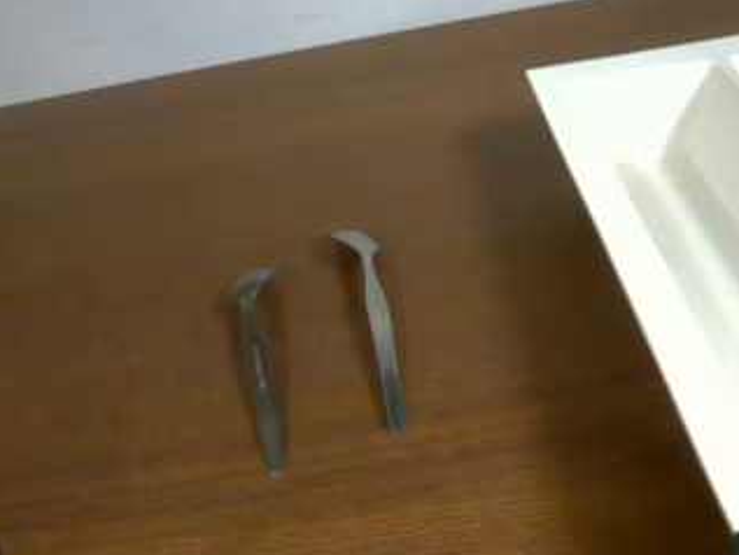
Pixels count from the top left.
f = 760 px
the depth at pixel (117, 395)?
Estimated at 13.2 in.

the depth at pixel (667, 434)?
Estimated at 10.7 in.

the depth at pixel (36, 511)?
Estimated at 11.6 in.

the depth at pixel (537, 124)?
Estimated at 17.8 in.

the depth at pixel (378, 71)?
Estimated at 21.4 in.

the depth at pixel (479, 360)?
Estimated at 12.5 in.

